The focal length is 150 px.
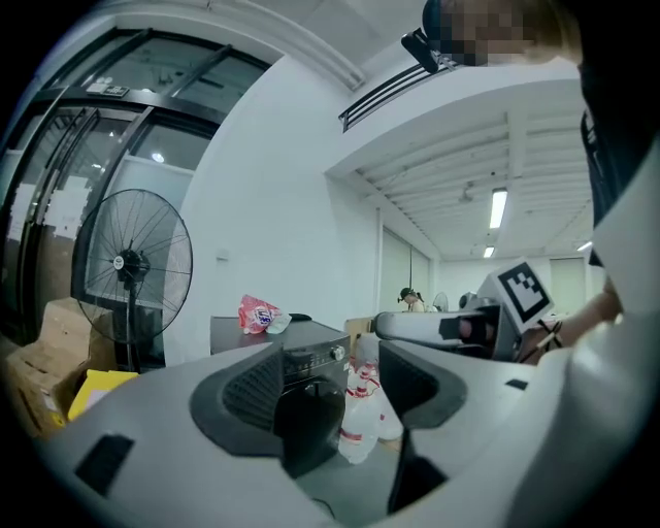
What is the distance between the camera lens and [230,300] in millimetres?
1031

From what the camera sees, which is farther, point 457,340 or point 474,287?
point 474,287

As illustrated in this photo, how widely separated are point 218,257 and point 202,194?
0.499 metres

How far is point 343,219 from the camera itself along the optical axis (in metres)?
1.891

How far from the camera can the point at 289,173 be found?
139.9 centimetres

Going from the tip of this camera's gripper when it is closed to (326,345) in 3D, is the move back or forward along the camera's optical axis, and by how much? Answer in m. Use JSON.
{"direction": "forward", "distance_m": 0.506}

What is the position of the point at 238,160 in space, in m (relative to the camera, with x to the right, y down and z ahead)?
(-0.802, -0.903, 1.074)

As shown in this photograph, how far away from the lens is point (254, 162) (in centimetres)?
116.6

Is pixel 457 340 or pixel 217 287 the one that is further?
pixel 217 287

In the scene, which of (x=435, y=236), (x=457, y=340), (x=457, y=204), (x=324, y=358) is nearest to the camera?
(x=457, y=340)

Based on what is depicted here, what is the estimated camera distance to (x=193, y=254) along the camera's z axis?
87.7cm

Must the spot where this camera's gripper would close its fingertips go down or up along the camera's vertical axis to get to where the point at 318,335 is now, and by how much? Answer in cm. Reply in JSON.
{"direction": "down", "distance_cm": 28.7}

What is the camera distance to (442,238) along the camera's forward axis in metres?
3.461

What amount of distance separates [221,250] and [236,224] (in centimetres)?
23.6

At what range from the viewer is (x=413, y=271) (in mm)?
3562

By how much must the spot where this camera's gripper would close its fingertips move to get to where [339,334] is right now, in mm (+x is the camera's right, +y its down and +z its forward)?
(33, 301, 635)

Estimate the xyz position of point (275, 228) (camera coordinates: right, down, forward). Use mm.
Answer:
(-493, -322, 1308)

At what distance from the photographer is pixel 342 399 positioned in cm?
61.0

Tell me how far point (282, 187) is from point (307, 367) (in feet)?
4.757

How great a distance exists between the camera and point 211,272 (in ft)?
3.149

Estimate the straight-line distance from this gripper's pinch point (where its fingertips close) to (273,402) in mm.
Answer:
65

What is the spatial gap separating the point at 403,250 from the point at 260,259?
3.025m

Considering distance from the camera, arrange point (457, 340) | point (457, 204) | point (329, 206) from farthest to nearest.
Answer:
point (457, 204)
point (329, 206)
point (457, 340)

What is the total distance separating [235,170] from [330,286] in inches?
56.89

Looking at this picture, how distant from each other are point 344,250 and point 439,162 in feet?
5.419

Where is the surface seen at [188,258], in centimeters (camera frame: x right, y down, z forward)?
(-74.2, -3.3, 63.5)

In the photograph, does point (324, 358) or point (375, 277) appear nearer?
point (324, 358)
